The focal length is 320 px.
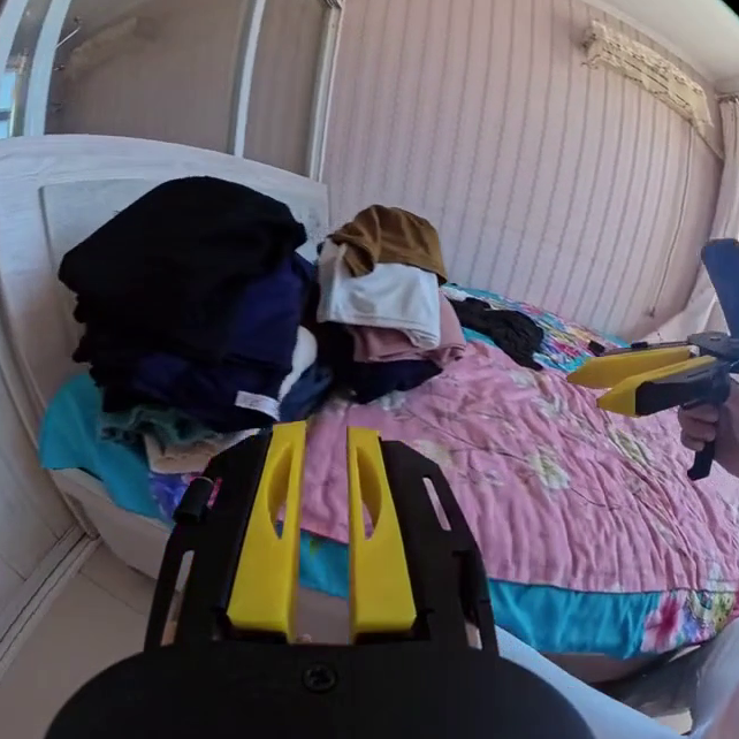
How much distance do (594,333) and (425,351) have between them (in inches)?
76.17

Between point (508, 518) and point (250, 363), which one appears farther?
point (508, 518)

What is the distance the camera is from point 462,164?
6.124ft

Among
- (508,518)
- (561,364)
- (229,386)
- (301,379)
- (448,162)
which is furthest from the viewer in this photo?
(448,162)

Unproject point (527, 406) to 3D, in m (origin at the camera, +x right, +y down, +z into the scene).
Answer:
(0.406, 0.083, 0.780)

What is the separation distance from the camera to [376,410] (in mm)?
616

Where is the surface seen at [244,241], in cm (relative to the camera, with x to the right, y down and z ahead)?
(-14.0, -15.4, 34.9)

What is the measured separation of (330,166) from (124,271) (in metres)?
2.13

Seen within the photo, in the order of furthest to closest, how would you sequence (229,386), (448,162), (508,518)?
1. (448,162)
2. (508,518)
3. (229,386)

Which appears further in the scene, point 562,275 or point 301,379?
point 562,275

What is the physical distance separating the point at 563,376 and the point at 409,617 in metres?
1.21

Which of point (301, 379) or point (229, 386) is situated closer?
point (229, 386)

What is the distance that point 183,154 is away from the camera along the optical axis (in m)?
0.76

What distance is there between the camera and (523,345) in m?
1.19

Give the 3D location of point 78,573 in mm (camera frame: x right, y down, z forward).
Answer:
(-921, 616, 616)

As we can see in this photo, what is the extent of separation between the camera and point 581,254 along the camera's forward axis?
1.92 meters

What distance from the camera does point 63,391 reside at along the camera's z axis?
460 millimetres

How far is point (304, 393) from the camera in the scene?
1.749 ft

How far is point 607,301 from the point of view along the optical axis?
6.539 feet

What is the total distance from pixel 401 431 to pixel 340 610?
314 millimetres

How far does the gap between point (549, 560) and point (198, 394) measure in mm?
521

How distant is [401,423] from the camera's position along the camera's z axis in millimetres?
588

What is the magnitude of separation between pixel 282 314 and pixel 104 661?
3.258 ft
